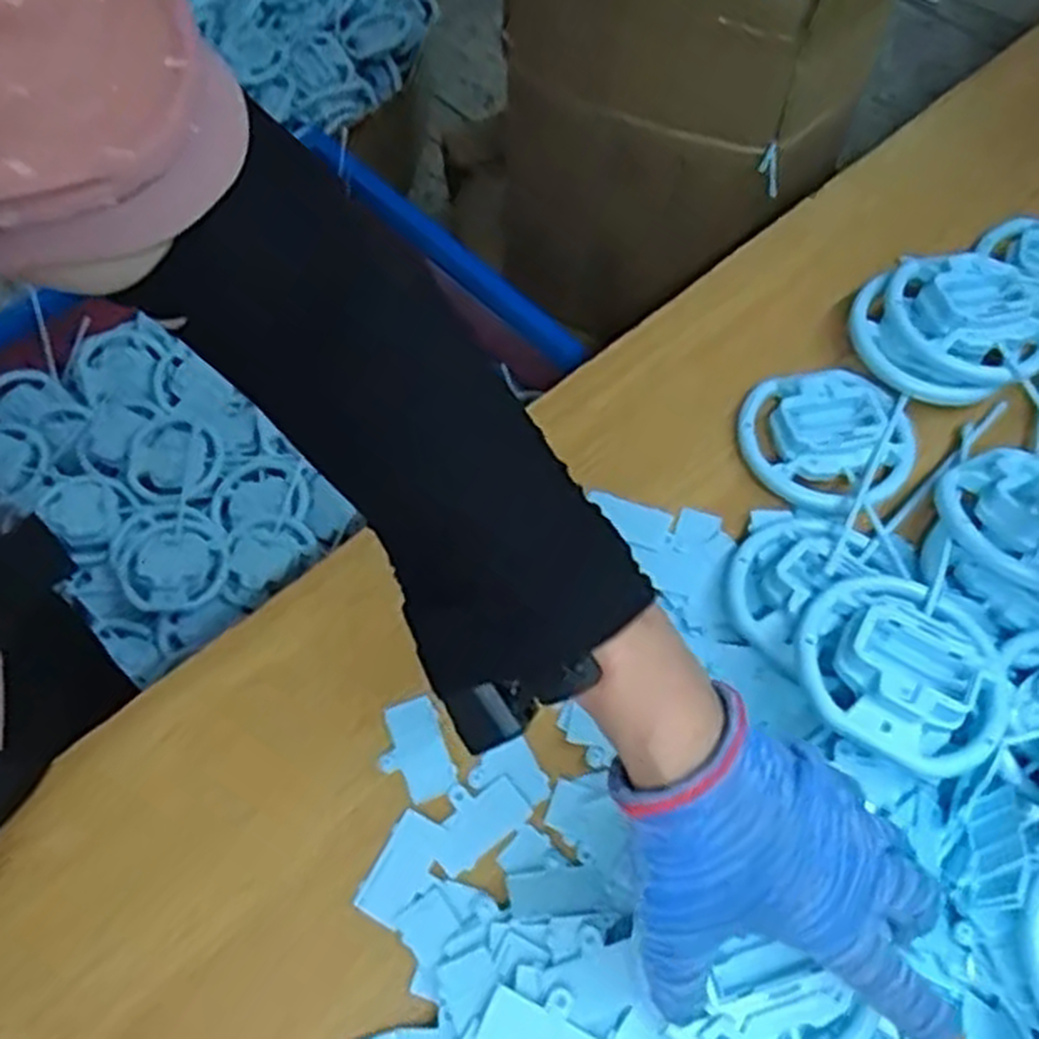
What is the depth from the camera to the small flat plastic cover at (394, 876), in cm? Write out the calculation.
Opposite edges: (432, 821), (374, 921)
Actual size across the view ≈ 5.7 cm
Size in the image = √((432 - 374)² + (921 - 821)²) = 116 px
Focal length ≈ 940 px
Depth = focal length × actual size / size in the image = 940 × 5.7 / 116 = 46.2 cm
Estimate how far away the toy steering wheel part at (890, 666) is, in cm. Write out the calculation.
Opposite edges: (798, 679), (1009, 679)
Actual size across the view ≈ 10.4 cm
Size in the image = 1009 - 798 = 211 px
Depth = focal length × actual size / size in the image = 940 × 10.4 / 211 = 46.3 cm
